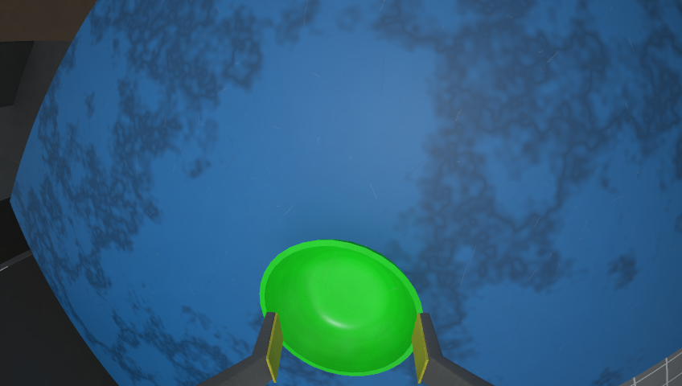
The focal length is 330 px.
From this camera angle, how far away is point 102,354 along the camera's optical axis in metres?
0.32

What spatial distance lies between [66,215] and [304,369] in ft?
0.89

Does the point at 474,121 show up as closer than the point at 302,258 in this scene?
Yes

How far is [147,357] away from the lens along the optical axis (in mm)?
277

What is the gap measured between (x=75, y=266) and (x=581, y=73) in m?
0.45

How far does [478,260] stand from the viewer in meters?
0.16

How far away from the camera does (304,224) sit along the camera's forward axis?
0.18 m

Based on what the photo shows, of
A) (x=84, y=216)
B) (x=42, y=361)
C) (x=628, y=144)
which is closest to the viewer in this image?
(x=628, y=144)

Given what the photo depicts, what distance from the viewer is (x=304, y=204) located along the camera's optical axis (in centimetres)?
17.7

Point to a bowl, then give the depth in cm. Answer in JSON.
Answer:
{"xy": [341, 306], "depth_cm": 18.4}

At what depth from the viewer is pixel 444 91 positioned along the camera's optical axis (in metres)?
0.14

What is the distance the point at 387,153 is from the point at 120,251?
0.23 m

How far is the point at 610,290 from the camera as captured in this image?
0.467 feet

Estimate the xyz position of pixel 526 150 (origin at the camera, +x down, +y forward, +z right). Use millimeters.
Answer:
(-20, 139, 87)

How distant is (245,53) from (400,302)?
155mm

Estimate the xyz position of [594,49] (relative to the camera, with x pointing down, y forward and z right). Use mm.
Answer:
(-68, 115, 120)

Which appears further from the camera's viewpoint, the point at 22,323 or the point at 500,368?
the point at 22,323

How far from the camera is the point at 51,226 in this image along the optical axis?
0.27m
